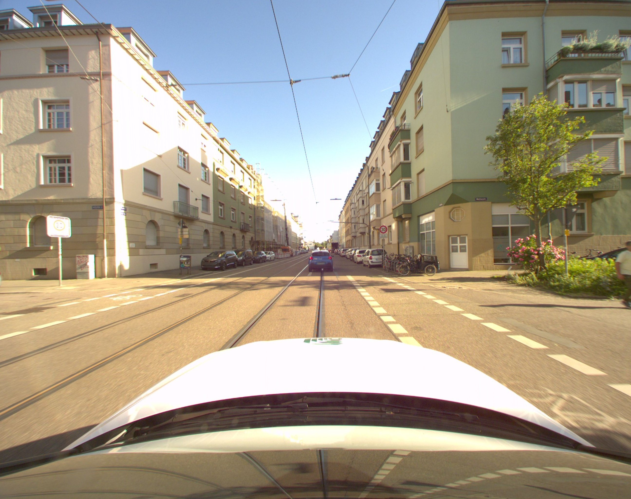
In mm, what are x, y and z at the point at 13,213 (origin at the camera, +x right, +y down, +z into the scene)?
(-18315, -2015, 14110)

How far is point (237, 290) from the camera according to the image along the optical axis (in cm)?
927

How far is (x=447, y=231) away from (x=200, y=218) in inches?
872

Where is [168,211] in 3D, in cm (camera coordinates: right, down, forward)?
(-1207, -287, 1878)

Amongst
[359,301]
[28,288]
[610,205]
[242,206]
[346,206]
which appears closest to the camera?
[359,301]

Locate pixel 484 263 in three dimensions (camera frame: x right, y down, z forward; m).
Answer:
(9.52, 0.91, 13.65)

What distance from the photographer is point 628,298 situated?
19.5 ft

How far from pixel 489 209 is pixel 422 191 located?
214 inches

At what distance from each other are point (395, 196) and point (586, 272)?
15.2 meters

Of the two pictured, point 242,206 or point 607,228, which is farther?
point 242,206

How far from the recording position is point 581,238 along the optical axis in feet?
44.5

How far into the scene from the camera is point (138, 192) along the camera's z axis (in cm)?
1588

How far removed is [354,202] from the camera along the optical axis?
54075mm

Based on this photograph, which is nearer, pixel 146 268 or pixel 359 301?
pixel 359 301

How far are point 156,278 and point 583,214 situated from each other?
2567 centimetres

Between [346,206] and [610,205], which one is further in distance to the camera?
[346,206]

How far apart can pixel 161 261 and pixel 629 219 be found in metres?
30.3

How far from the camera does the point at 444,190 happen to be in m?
14.7

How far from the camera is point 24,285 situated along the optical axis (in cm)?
1206

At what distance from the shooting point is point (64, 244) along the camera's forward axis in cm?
1405

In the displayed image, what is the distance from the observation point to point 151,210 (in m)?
17.0

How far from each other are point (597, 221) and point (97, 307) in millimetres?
23538

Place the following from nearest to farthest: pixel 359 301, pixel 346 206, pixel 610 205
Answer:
pixel 359 301
pixel 610 205
pixel 346 206
